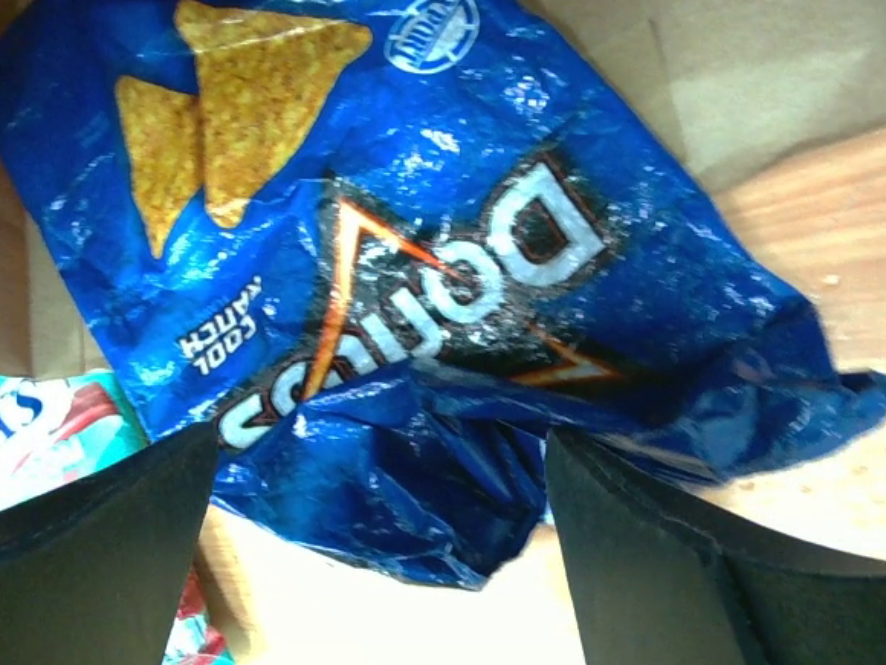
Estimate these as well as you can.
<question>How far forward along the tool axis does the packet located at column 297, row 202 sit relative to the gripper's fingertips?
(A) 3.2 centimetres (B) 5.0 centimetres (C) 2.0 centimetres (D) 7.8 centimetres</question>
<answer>D</answer>
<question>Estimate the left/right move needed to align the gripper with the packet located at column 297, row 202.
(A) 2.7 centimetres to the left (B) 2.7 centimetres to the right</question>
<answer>A</answer>
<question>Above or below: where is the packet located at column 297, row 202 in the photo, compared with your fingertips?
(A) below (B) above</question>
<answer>B</answer>
